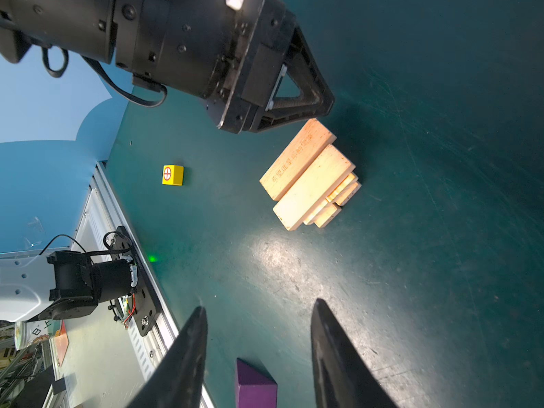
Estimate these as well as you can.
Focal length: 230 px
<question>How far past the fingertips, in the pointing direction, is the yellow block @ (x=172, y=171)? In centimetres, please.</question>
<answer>27.4 centimetres</answer>
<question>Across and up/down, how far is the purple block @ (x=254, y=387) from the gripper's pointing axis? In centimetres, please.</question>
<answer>0.8 centimetres to the right / 19.7 centimetres down</answer>
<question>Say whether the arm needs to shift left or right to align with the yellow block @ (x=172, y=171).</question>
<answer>left</answer>
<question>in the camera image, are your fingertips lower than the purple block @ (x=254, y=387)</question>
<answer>no</answer>
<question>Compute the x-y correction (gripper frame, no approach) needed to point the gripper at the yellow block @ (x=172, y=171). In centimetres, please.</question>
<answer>11.6 centimetres to the left / 5.8 centimetres down</answer>
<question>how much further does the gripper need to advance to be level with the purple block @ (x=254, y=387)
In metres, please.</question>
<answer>0.064 metres</answer>
